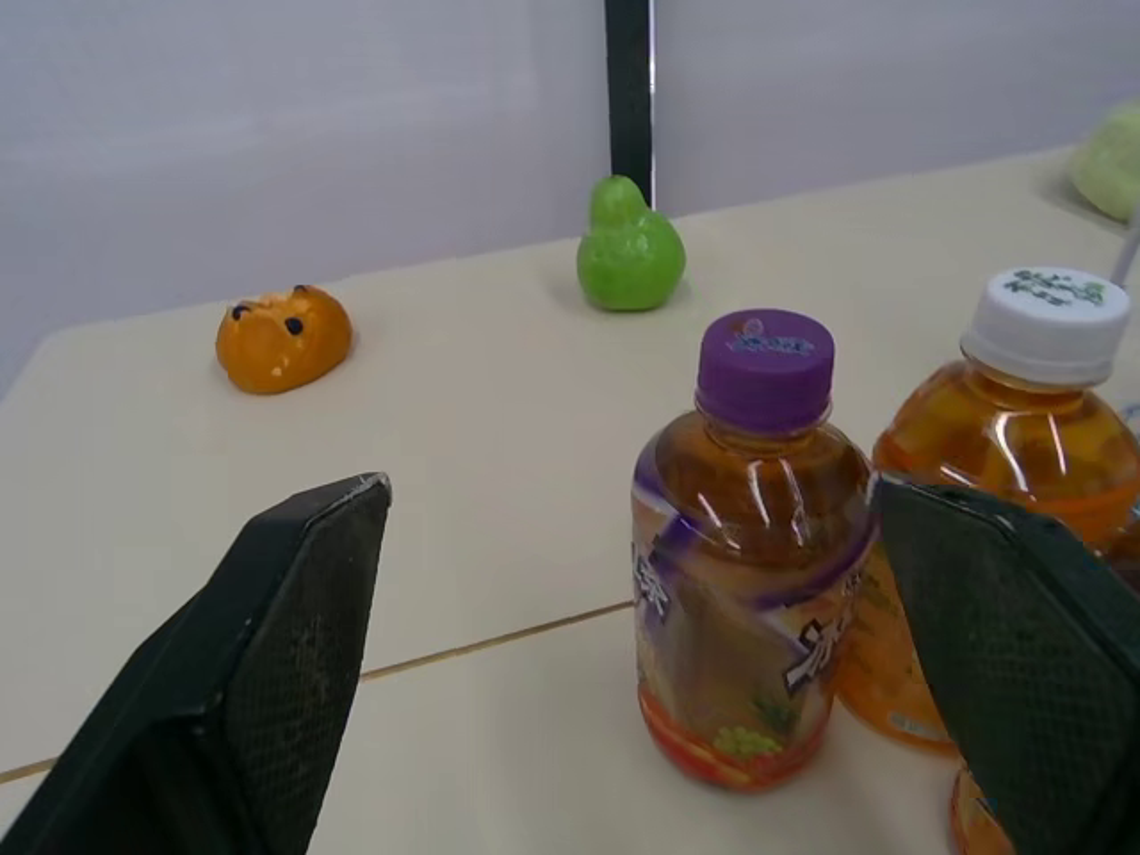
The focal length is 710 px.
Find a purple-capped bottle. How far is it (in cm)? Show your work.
Pixel: (754, 526)
Edge pixels: (633, 550), (866, 550)
Size in the image = 866 - 633 = 233 px
True size ≈ 5.8 cm
Distance from the camera = focal length × true size / size in the image = 710 × 5.8 / 233 = 17.7 cm
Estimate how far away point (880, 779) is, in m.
0.222
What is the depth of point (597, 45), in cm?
68.9
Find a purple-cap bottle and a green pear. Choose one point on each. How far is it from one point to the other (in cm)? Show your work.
Purple-cap bottle: at (766, 357), depth ≈ 15.1 cm
Green pear: at (631, 253), depth ≈ 45.8 cm
Offset across the image ≈ 9.9 cm
Depth offset = 45.8 - 15.1 = 30.7 cm
Total distance = √(offset across the image² + depth offset²) = √(9.9² + 30.7²) = 32.3 cm
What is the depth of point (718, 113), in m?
0.756
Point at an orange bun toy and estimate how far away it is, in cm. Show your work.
Pixel: (278, 339)
Edge pixels: (218, 359), (350, 322)
Size in the image = √((350 - 218)² + (359 - 322)²) = 137 px
True size ≈ 8.3 cm
Distance from the camera = focal length × true size / size in the image = 710 × 8.3 / 137 = 43.0 cm
